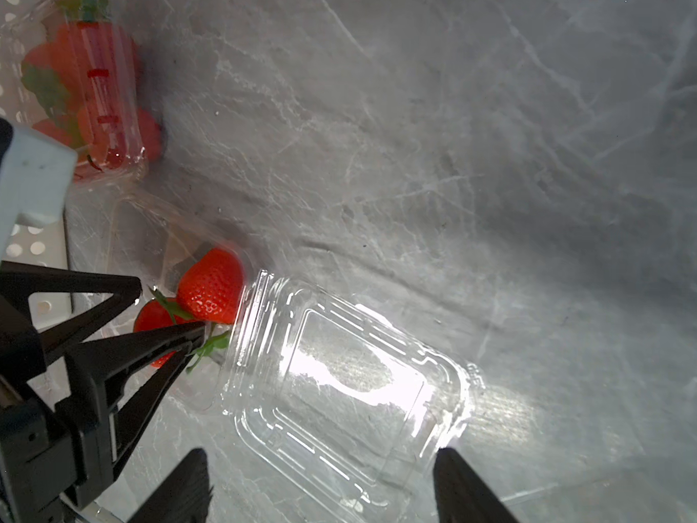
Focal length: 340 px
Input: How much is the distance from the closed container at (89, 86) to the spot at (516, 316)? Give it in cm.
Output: 24.2
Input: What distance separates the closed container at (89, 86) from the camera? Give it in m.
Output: 0.181
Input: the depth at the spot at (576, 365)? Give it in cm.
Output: 14.8
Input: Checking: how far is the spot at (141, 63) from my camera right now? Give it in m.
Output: 0.215
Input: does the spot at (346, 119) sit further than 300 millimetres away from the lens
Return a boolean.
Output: False
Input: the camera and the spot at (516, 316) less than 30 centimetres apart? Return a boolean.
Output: True
